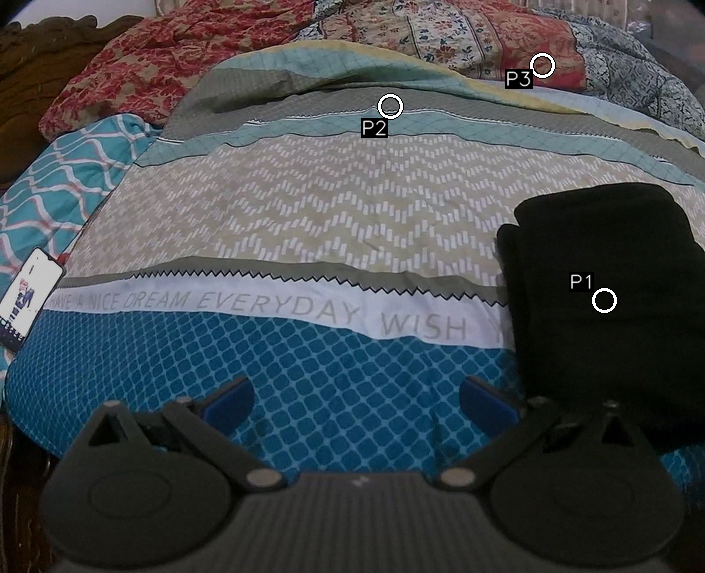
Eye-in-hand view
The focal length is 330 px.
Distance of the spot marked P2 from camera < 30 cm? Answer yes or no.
no
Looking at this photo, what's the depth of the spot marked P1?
about 15.5 cm
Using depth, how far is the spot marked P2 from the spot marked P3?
about 37.5 cm
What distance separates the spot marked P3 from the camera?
about 47.1 cm
